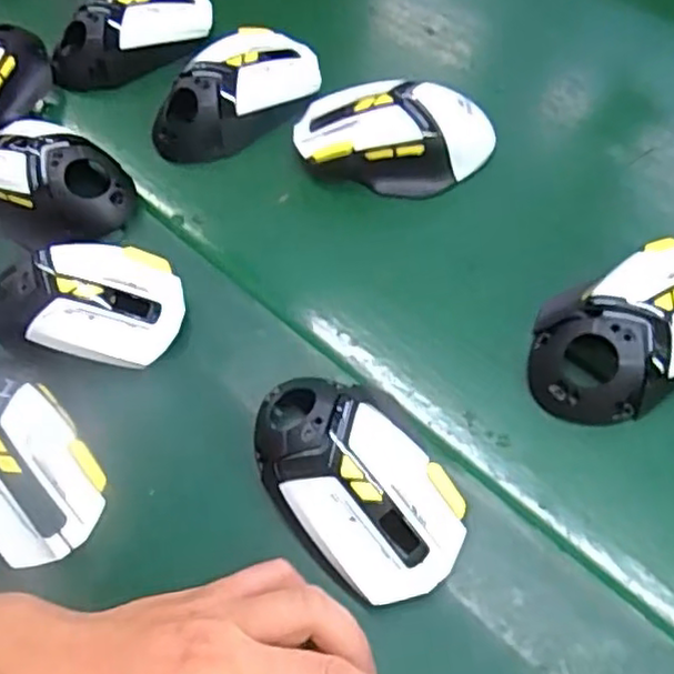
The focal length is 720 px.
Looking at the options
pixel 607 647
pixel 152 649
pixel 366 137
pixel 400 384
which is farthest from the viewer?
pixel 366 137

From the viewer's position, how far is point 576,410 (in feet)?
1.193

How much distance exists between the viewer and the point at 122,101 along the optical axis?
1.634 feet

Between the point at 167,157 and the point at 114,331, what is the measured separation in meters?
0.144

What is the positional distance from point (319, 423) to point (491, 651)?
12.4 cm

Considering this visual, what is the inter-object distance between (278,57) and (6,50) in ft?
0.614

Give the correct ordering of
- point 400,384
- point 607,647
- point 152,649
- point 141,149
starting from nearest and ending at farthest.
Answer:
1. point 152,649
2. point 607,647
3. point 400,384
4. point 141,149

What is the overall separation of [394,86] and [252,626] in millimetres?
319

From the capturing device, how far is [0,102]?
0.480 meters

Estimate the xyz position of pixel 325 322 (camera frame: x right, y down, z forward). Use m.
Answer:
(-0.006, -0.008, 0.404)

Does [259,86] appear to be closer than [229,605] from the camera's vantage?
No

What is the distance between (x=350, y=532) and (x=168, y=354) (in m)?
0.151

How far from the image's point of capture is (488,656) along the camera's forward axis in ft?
1.048

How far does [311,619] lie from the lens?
0.291 metres

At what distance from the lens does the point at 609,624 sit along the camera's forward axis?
1.040 feet

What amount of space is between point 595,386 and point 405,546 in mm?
126

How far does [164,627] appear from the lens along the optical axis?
0.293 m

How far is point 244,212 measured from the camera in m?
0.445

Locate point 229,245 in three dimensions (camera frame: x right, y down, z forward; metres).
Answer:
(-0.065, -0.055, 0.434)

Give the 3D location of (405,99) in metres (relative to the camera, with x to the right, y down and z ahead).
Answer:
(0.042, -0.144, 0.432)

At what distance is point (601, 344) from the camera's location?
35.5 cm

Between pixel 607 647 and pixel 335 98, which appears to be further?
pixel 335 98
